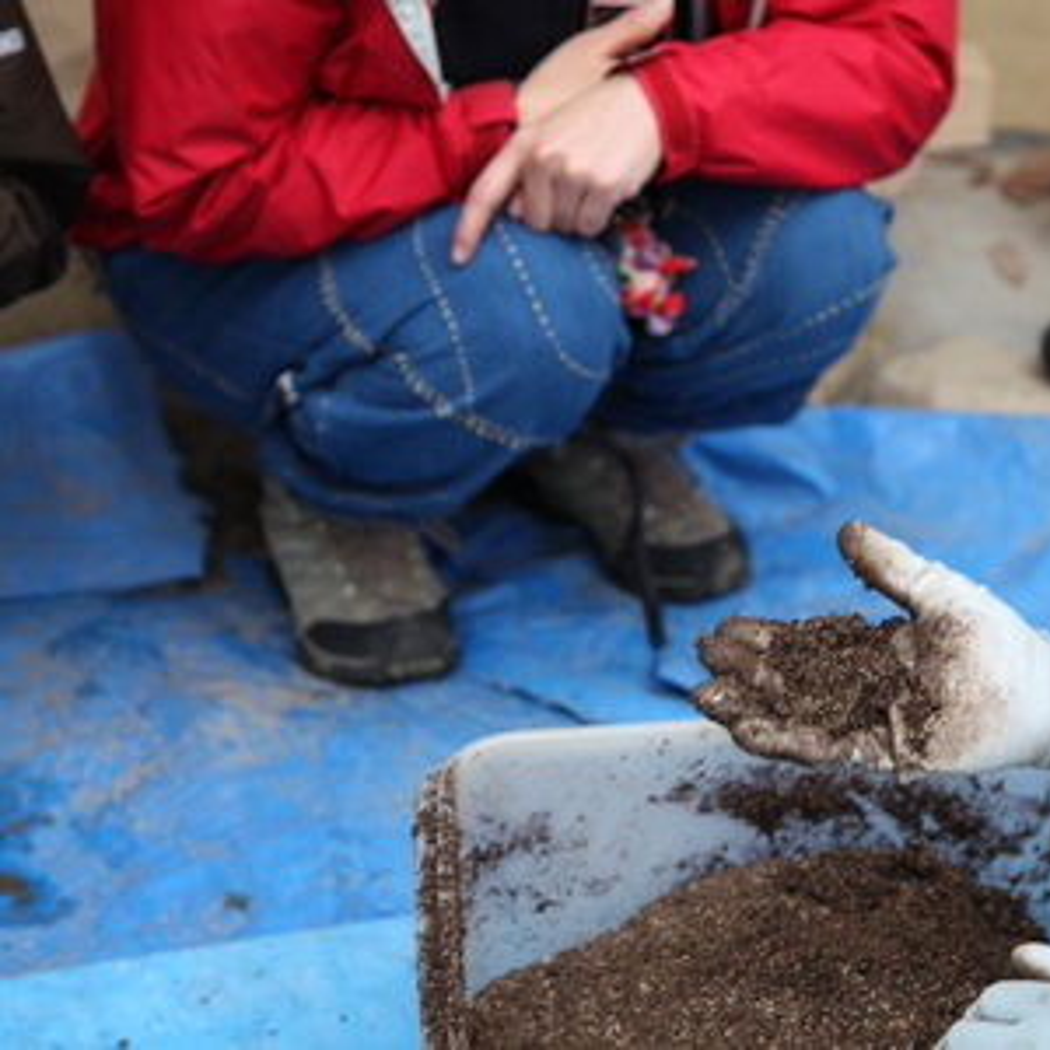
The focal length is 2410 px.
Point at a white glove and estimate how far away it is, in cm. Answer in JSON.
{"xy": [950, 666], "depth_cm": 116.1}
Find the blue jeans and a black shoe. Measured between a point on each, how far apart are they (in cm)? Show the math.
Blue jeans: at (505, 337), depth ≈ 145.8 cm
Black shoe: at (642, 512), depth ≈ 164.0 cm
Gap in the image plane ≈ 12.7 cm
Depth gap = 164.0 - 145.8 = 18.2 cm
Distance = √(gap in the image plane² + depth gap²) = √(12.7² + 18.2²) = 22.2 cm
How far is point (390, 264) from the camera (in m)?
1.460
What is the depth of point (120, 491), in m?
1.670
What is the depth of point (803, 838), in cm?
131.2
